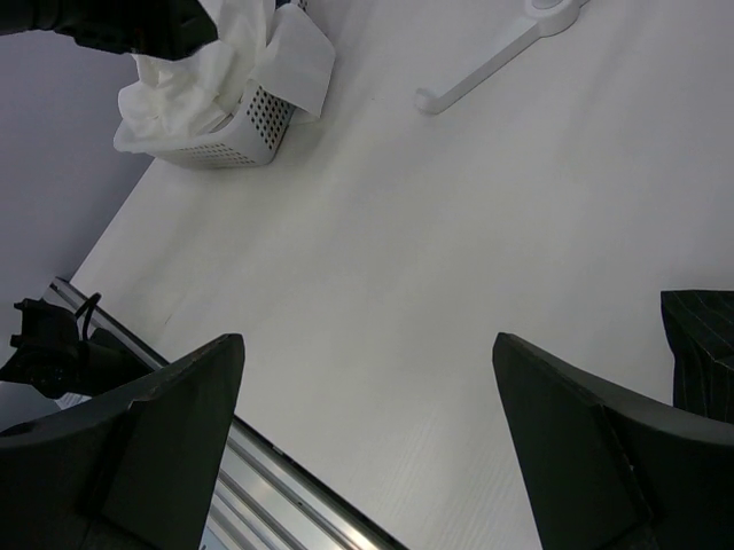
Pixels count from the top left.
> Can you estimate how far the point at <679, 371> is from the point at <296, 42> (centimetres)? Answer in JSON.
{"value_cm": 56.5}
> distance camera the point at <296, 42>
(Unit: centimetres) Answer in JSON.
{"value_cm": 58.9}
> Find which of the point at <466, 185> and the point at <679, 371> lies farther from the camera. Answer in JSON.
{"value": "point at <466, 185>"}
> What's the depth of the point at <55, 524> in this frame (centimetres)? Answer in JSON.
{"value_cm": 6.4}
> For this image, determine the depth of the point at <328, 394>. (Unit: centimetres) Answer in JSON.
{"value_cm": 44.8}
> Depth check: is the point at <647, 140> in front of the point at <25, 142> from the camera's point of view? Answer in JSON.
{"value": true}
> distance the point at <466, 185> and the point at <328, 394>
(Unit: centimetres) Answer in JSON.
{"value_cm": 26.1}
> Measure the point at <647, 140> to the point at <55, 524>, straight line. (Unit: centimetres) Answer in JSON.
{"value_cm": 48.6}
